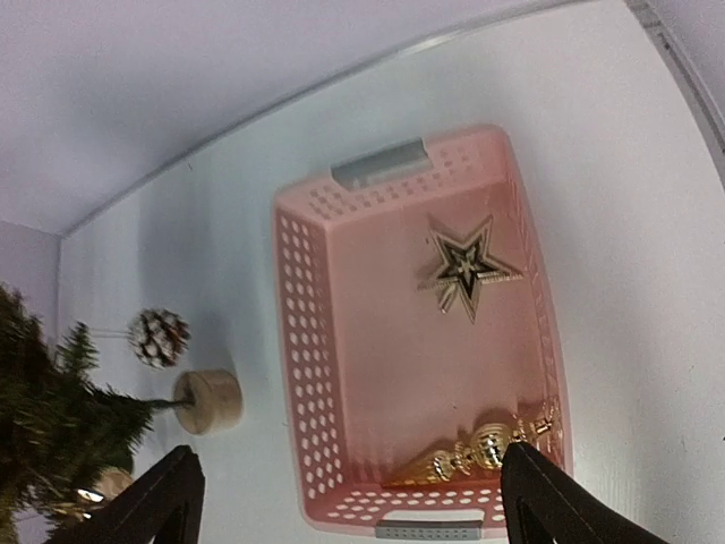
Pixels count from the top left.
Which way should the end effector shift to line up with the silvery pinecone at (160,334), left or right? -> Left.
Which way should the end effector shift to line up with the gold star topper at (469,266), left or right? -> Right.
Determine the axial distance between the fingertips and the gold star topper at (469,266). -> About 24.1 cm.
Along the gripper's pointing direction, how far is the fingertip plane from the silvery pinecone at (160,334)? -> About 12.9 cm.
